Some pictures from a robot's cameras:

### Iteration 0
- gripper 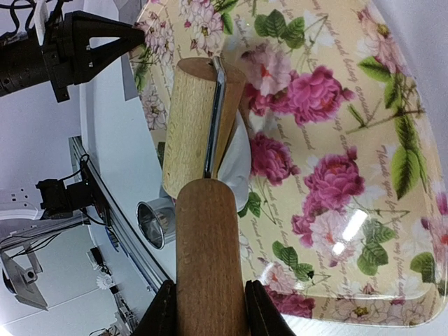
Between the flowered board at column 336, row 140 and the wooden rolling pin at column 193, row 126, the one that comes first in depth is the flowered board.
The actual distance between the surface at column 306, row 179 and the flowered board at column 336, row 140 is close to 2.8 cm.
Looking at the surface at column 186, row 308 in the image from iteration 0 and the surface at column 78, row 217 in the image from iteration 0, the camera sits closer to the surface at column 186, row 308 in the image from iteration 0.
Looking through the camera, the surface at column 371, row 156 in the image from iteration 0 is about 9.4 cm away.

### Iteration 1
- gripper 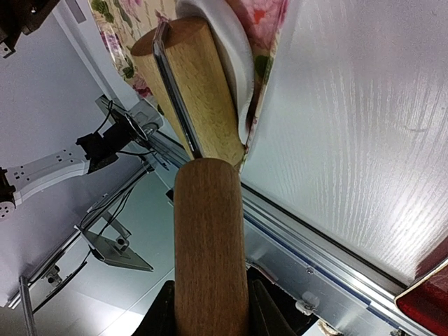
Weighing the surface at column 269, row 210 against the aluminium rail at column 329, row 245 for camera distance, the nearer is the aluminium rail at column 329, row 245.
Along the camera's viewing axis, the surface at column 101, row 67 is 41.0 cm out.
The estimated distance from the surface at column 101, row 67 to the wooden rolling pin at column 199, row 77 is 40.2 cm.
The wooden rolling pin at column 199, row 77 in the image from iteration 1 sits 11.3 cm from the camera.

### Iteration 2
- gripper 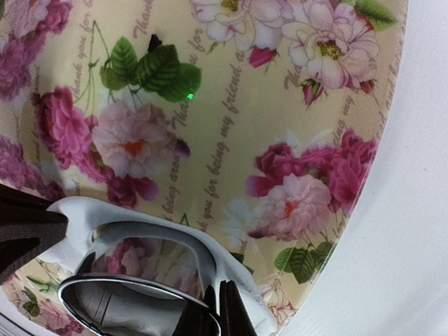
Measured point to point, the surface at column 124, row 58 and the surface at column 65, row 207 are 7.0 cm apart.
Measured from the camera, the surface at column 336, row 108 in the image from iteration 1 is 9.9 cm away.
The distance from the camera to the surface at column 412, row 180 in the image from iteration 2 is 8.9 cm.
